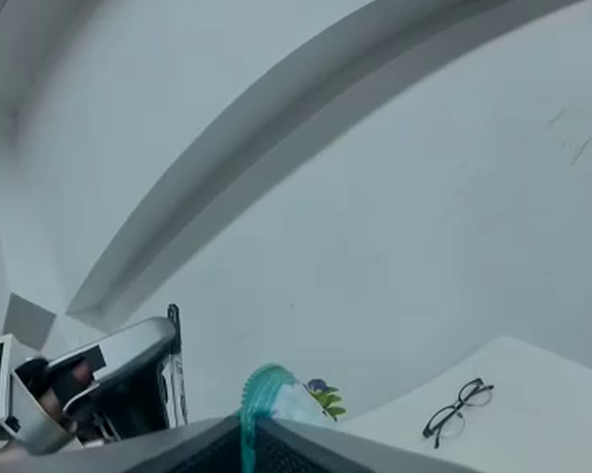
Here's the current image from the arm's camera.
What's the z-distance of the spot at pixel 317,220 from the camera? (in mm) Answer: Roughly 619 mm.
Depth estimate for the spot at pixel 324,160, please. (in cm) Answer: 63.0 cm or so.
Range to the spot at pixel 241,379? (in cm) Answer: It's 62.3 cm away.
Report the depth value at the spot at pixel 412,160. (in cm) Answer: Somewhere near 57.9 cm.
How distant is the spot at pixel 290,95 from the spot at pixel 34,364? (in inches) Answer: approx 28.0 in
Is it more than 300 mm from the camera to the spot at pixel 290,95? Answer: yes
